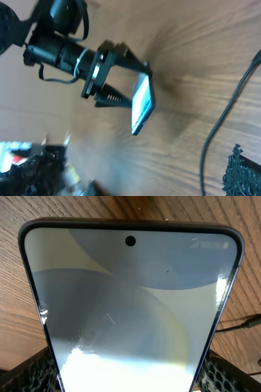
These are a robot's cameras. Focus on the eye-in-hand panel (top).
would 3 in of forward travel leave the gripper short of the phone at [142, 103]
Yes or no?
yes

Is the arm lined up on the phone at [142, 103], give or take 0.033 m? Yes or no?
no

